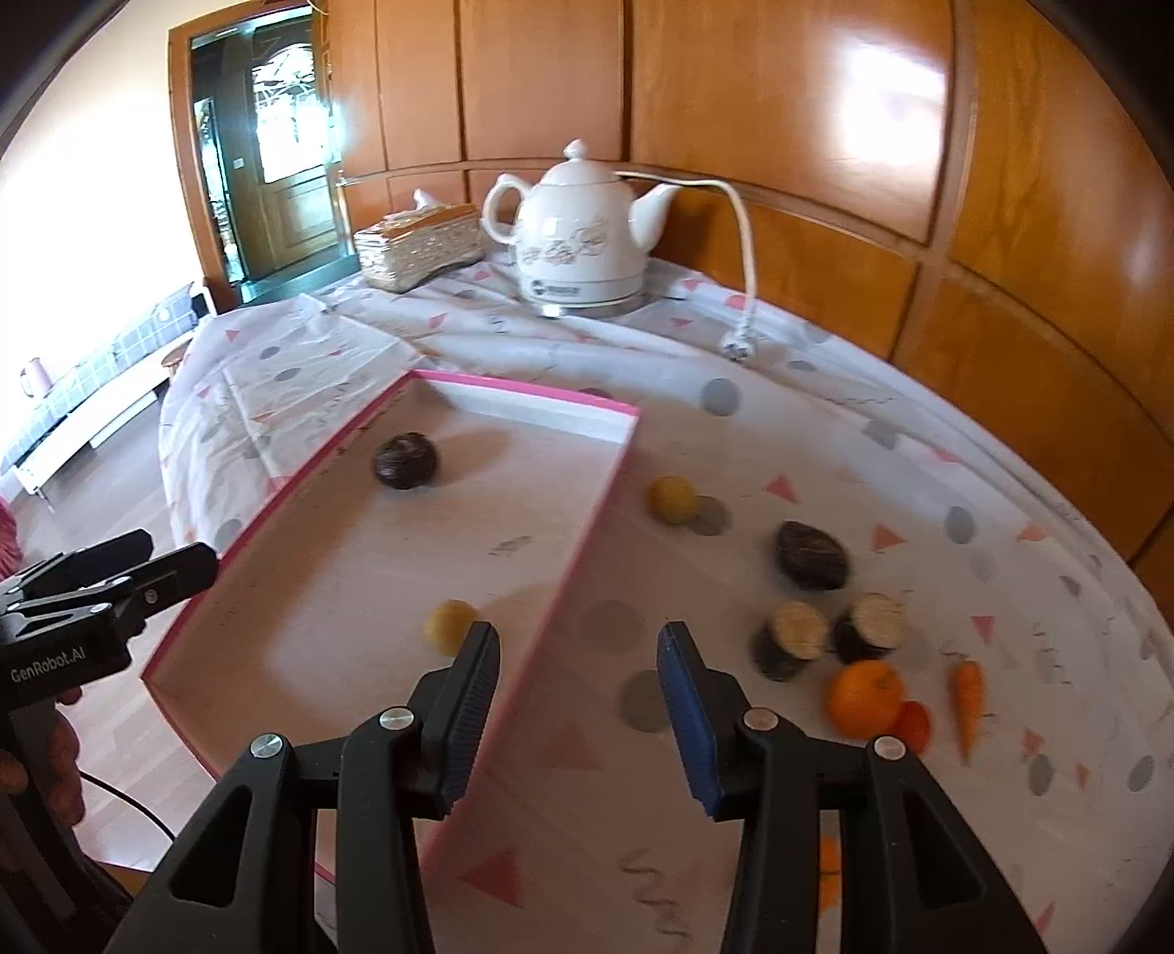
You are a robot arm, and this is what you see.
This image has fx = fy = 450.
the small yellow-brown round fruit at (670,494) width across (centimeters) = 3
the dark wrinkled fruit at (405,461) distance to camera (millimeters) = 261
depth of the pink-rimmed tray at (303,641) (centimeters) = 20
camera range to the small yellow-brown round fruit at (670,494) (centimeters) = 25
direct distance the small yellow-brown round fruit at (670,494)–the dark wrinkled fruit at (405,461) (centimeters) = 16
